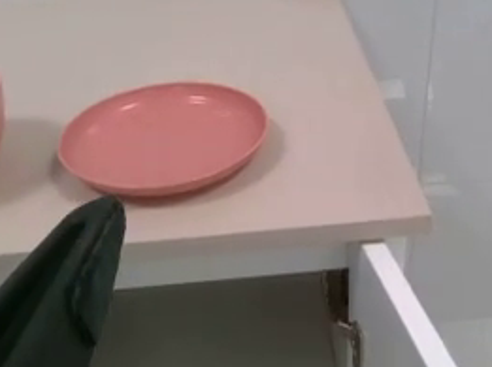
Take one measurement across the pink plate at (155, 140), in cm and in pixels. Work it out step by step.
Physical span ≈ 16.7 cm
Edges: (58, 149), (267, 130)
Span in pixels = √((267 - 58)² + (149 - 130)²) = 210 px
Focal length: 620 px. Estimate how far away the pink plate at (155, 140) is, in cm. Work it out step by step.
Distance = focal length · physical span / span in pixels = 620 · 16.7 / 210 = 49.3 cm
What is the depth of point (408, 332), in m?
0.38
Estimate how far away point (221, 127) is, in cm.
52.9
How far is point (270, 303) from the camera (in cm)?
84.6
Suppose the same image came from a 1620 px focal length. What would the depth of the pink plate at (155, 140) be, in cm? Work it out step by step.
Distance = focal length · physical span / span in pixels = 1620 · 16.7 / 210 = 128.8 cm
